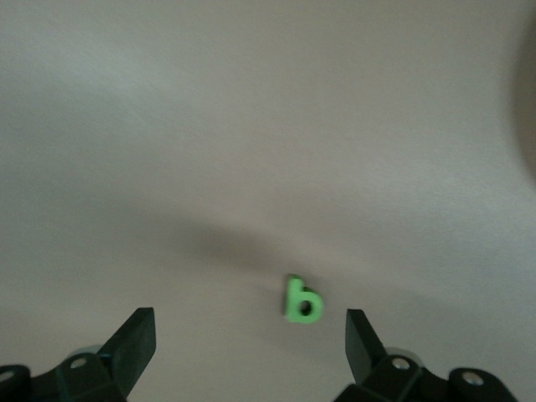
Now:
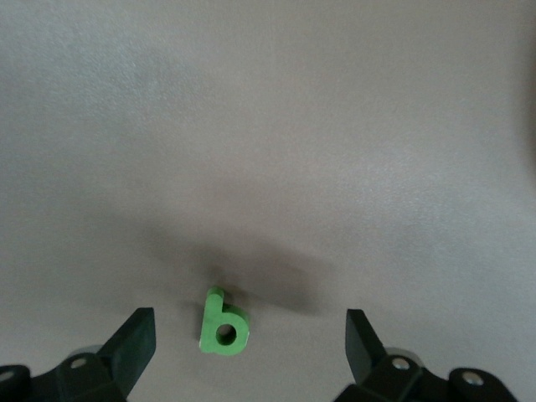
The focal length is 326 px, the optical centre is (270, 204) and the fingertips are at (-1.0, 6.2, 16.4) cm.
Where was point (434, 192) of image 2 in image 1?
[449, 191]
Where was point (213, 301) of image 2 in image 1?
[294, 284]
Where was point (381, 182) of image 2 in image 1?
[408, 187]
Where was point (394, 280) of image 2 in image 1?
[425, 260]
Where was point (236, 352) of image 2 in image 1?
[314, 320]
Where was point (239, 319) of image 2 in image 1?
[314, 296]
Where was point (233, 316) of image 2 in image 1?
[309, 294]
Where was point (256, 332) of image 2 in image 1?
[328, 305]
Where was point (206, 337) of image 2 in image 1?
[290, 311]
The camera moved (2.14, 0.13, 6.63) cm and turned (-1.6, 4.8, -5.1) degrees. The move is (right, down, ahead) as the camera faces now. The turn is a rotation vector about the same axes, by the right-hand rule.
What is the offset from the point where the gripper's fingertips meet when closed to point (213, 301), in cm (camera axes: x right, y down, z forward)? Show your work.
Same point in image 1: (294, 284)
Lens distortion: small
Corrected for the turn = (294, 284) rotated by (1.6, -4.8, 5.1) degrees = (260, 275)
Parallax in x = 260 - 213 = 47 px
Pixels from centre = 260 - 270 = -10 px
Depth = (focal length * move right - pixels from centre * move ahead) / parallax = (326 * 2.14 - (-10) * 6.63) / 47 = (697.64 - (-66.3)) / 47 = 763.94 / 47 = 16.3 cm
Right of the camera = (x - centre x) * depth / focal length = (213 - 270) * 16.3 / 326 = -2.9 cm
Down from the camera = (y - centre y) * depth / focal length = (301 - 204) * 16.3 / 326 = 4.9 cm
From the fingertips = (right, down, depth) - fingertips = (-2.9, 4.9, 16.3) - (-1.0, 6.2, 16.4) = (-1.9, -1.3, -0.1) cm
Between the fingers? maybe
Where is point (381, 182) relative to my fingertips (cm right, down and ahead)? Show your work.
Same point in image 1: (408, 187)
Lens distortion: small
Corrected for the turn = (408, 187) rotated by (1.6, -4.8, 5.1) degrees = (378, 189)
Parallax in y = 189 - 182 = 7 px, too small to triangulate
Depth by eye: about 16.0 cm
Right of the camera = (x - centre x) * depth / focal length = (381 - 270) * 16.0 / 326 = 5.4 cm
Down from the camera = (y - centre y) * depth / focal length = (182 - 204) * 16.0 / 326 = -1.1 cm
From the fingertips = (right, down, depth) - fingertips = (5.4, -1.1, 16.0) - (-1.0, 6.2, 16.4) = (6.4, -7.3, -0.4) cm
Between the fingers? no
